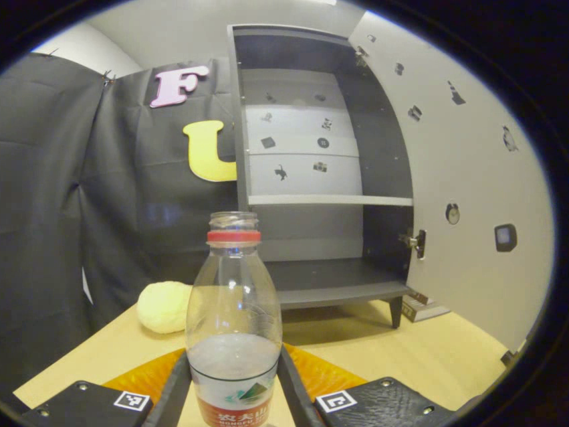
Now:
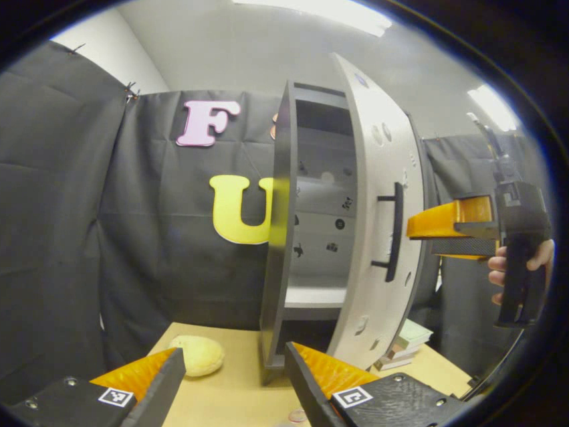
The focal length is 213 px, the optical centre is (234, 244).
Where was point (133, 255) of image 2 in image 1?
[112, 212]
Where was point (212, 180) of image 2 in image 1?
[185, 128]
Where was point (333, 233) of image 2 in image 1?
[319, 153]
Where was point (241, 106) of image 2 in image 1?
[209, 68]
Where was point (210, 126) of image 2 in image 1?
[181, 88]
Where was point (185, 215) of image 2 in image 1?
[161, 163]
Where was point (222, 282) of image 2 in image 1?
[205, 227]
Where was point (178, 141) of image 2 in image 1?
[152, 104]
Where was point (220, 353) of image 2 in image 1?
[193, 296]
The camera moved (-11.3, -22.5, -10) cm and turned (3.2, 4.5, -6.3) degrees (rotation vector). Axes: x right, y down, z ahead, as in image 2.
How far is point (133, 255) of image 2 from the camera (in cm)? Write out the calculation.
Match in image 1: (112, 212)
Lens distortion: too large to triangulate
Depth by eye ≈ 84.6 cm
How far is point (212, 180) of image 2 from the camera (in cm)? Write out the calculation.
Match in image 1: (185, 128)
Lens distortion: too large to triangulate
Depth by eye ≈ 88.2 cm
